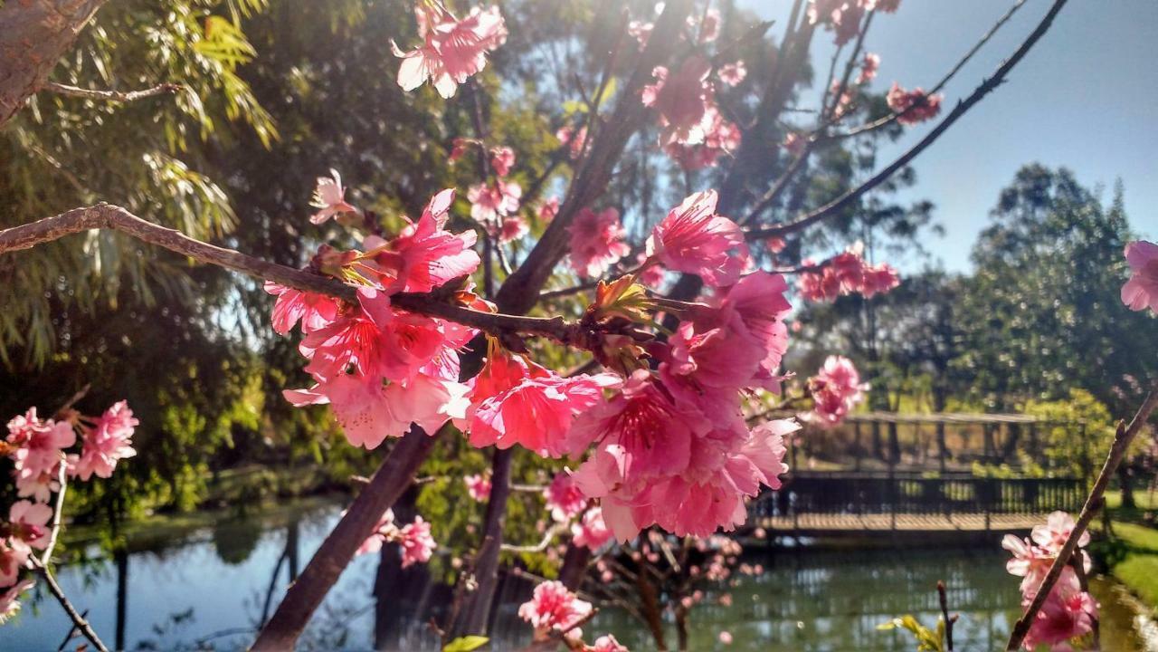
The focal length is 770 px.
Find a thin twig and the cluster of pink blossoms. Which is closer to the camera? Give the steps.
Thin twig: at (111, 93), depth ~ 42.9 cm
Cluster of pink blossoms: at (691, 421), depth ~ 27.3 cm
Compare the depths: 27.3 < 42.9
Closer to the camera: cluster of pink blossoms
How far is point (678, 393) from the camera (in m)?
0.270
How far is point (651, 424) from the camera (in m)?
0.283
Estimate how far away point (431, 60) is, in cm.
54.2
